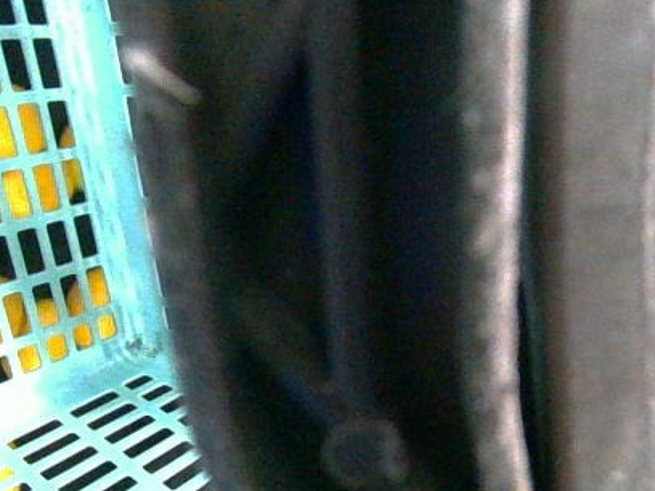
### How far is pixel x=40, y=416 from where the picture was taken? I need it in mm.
329 mm

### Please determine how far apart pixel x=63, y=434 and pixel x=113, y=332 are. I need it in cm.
6.2 cm

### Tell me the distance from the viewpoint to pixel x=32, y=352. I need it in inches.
12.8 in

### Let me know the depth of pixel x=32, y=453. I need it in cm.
29.8 cm

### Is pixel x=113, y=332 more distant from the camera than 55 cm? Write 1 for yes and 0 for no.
0

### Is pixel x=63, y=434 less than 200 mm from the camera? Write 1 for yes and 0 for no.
0

